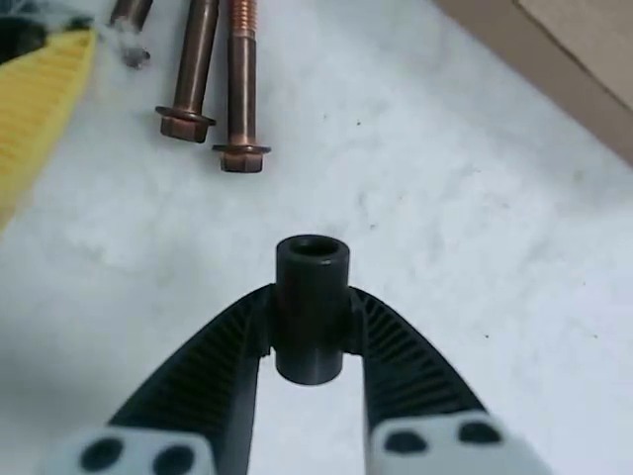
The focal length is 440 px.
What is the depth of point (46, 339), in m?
0.180
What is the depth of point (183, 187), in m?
0.170
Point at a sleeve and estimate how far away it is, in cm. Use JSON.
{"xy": [311, 266], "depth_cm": 11.1}
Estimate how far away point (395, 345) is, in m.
0.104
